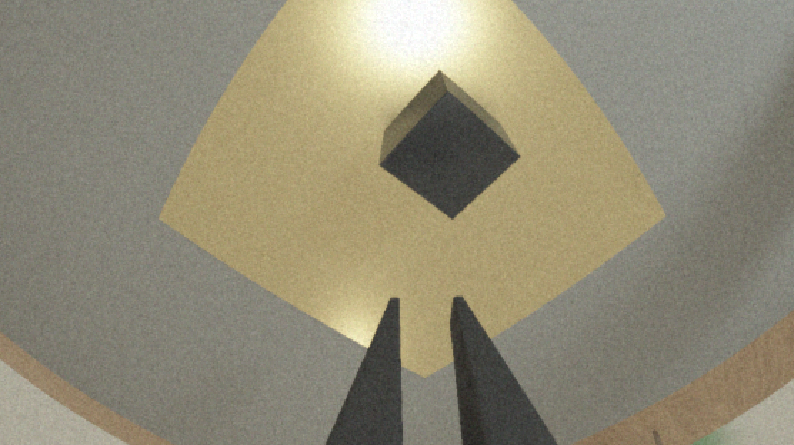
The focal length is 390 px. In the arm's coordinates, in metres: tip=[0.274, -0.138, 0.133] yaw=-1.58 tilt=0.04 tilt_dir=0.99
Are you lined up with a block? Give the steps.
Block: pixel (446, 146)
Where the gripper would land: (419, 177)
Gap right in the image ≈ 0.010 m
Gap up in the image ≈ 0.038 m
Image right, in the arm's axes = (cos(yaw), sin(yaw)) = (cos(-1.58), sin(-1.58)) = (-0.009, -1.000)
Image up, in the arm's axes = (-sin(yaw), cos(yaw)) = (1.000, -0.009)
Move = gap right * image right + gap up * image up = 0.010 * (-0.009, -1.000) + 0.038 * (1.000, -0.009) = (0.038, -0.010) m
Goal = tip + move = (0.274, -0.138) + (0.038, -0.010) = (0.312, -0.148) m
Length of the move = sqrt(0.038^2 + (-0.010)^2) = 0.039 m
Lined up (within 0.02 m)? 0.039 >= 0.02, so no
